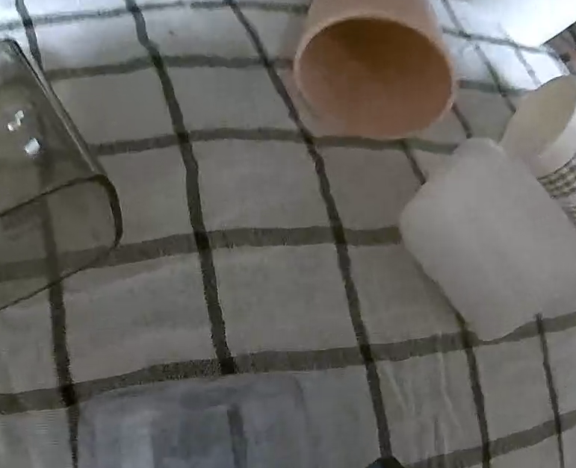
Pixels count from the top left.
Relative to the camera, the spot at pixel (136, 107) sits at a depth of 20.4 cm.
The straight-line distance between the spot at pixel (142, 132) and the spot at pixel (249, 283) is 8.4 cm.
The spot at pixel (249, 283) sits 18.2 cm from the camera.
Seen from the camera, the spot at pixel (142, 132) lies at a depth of 19.8 cm.
